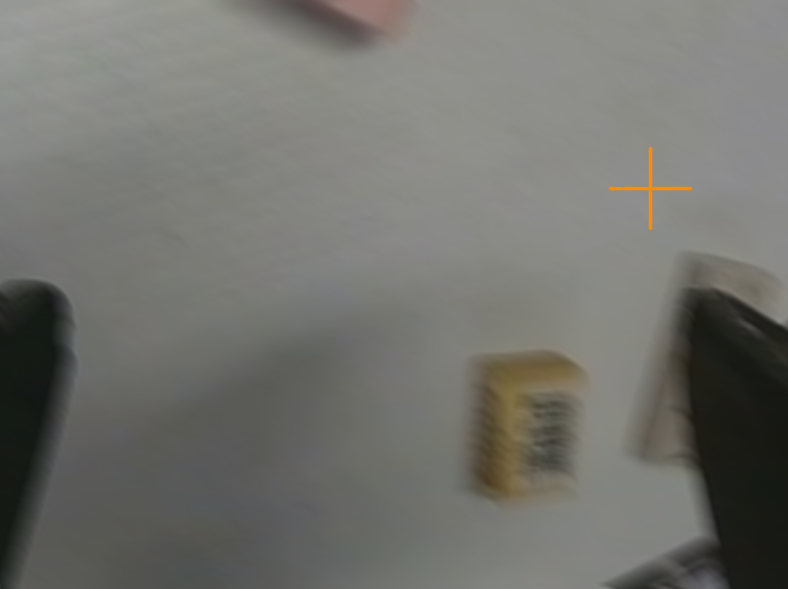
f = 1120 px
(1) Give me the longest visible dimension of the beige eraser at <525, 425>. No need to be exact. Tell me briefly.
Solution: Somewhere around 4 cm.
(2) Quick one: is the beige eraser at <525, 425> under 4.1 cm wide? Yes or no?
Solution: Yes
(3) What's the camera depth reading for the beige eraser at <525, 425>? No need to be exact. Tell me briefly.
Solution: The depth is 26 cm.
